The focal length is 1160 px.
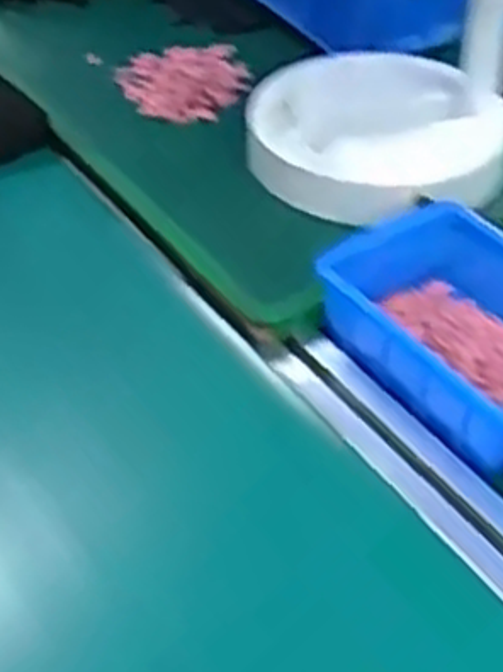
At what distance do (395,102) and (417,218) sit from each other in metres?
0.133

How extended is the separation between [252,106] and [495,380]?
0.776ft

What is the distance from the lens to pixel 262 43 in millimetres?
872

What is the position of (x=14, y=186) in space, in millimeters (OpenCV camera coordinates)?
(-148, -94, 712)

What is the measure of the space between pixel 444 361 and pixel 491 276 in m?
0.061

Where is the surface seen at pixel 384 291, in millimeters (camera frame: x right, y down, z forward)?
(72, -24, 638)

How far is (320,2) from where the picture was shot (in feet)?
2.506

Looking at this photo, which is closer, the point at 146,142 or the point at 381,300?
the point at 381,300

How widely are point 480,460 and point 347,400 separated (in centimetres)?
7.6

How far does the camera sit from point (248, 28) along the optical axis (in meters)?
0.873

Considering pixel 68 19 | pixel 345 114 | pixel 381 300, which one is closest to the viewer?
pixel 381 300

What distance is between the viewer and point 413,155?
0.703 m

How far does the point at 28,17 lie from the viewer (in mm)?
860

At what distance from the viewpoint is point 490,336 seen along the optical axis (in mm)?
618

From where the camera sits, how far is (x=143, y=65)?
0.773 m

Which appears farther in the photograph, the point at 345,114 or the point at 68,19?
the point at 68,19

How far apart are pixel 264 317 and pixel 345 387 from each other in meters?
0.056

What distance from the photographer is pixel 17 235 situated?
2.300 feet

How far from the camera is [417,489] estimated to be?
56.7 centimetres

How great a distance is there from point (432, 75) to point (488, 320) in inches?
7.11

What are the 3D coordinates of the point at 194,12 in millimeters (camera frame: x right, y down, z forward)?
(-43, -245, 874)

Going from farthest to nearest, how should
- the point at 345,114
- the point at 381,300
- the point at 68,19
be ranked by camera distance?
1. the point at 68,19
2. the point at 345,114
3. the point at 381,300
